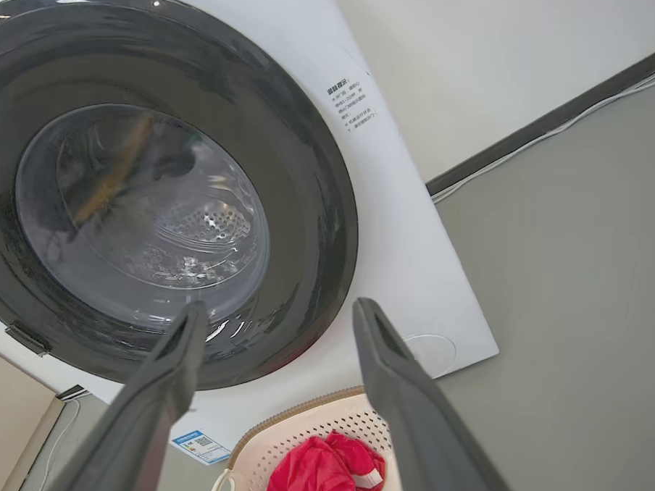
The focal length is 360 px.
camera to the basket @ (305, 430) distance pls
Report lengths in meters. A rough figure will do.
Around 0.52 metres.

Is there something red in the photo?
Yes, a bright red piece of cloth is in view.

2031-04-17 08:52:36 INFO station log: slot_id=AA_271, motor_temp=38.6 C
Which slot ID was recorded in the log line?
AA_271

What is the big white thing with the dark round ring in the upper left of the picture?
It is a front-loading washing machine.

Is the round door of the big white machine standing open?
No, the round door is closed.

